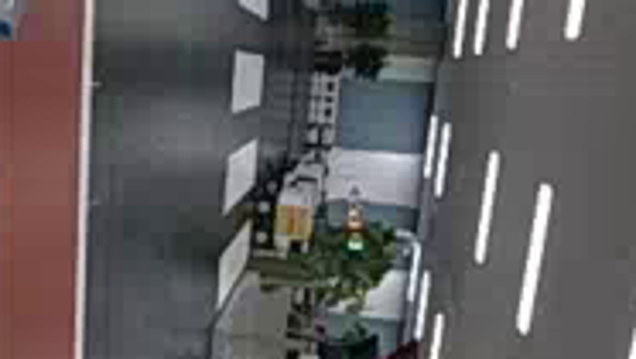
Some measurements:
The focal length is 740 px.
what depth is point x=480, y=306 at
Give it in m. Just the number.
8.59
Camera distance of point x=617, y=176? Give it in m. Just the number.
4.90
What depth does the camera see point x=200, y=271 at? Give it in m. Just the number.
5.93
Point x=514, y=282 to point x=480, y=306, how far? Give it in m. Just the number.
1.54
